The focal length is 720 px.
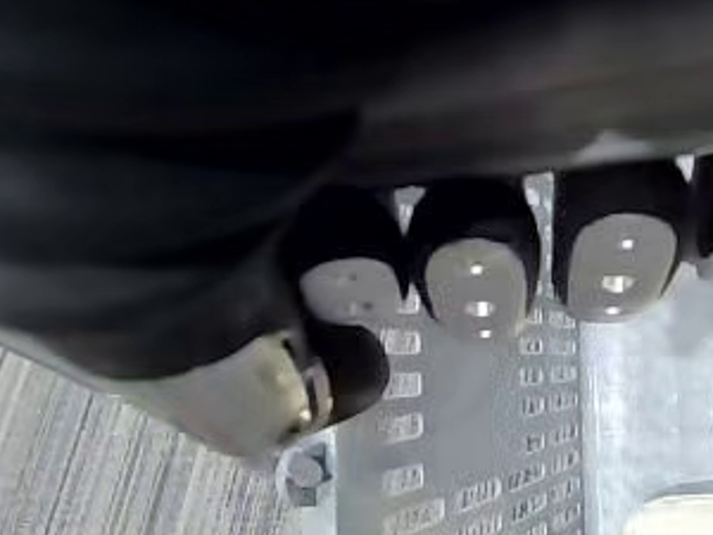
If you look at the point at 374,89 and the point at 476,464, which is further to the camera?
the point at 476,464

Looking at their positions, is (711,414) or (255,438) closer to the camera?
(255,438)

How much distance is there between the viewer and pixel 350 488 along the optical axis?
0.21 meters

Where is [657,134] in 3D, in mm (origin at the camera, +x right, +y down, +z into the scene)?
(30, -13, 70)

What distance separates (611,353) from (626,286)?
295 millimetres

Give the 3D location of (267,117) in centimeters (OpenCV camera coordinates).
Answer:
(-0.8, -1.3, 6.7)

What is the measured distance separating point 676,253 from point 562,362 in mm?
271

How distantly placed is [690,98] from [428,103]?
2.5 centimetres

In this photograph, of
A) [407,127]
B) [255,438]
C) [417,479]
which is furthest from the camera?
[417,479]

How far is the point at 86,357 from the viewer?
81 millimetres

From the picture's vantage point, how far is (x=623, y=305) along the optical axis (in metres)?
0.09

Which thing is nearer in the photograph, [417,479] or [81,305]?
[81,305]

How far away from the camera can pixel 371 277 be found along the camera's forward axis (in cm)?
9.5

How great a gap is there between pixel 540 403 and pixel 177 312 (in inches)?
10.55

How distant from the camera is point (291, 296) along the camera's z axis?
0.309 feet

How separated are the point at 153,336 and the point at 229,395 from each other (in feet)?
0.07

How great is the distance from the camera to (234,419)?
0.336ft

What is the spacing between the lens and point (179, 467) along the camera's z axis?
105.6 centimetres

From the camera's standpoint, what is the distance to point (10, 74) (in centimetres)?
5.6

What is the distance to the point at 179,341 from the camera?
3.27 inches

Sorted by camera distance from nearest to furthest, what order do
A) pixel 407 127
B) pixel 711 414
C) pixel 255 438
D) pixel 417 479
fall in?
pixel 407 127 → pixel 255 438 → pixel 417 479 → pixel 711 414

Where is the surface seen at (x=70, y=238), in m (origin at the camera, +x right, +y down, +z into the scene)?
(-0.024, -0.002, 0.067)

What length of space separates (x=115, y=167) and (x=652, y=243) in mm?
58
